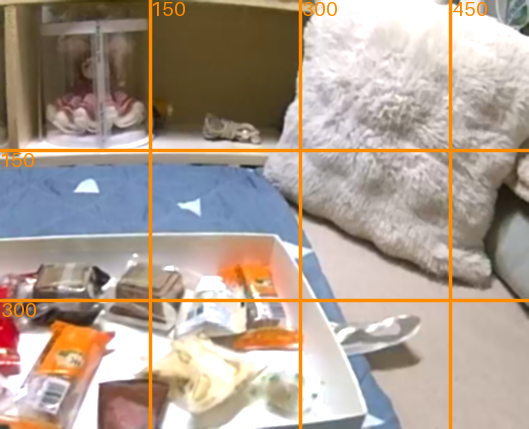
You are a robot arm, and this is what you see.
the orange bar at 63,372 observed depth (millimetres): 357
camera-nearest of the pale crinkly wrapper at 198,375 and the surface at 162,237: pale crinkly wrapper at 198,375
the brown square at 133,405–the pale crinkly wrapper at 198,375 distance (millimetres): 54
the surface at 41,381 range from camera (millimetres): 341
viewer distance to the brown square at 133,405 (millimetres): 353
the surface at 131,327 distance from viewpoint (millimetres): 463
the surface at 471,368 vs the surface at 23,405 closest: surface at 23,405
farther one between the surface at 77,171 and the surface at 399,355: surface at 77,171
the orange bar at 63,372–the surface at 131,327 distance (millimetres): 110
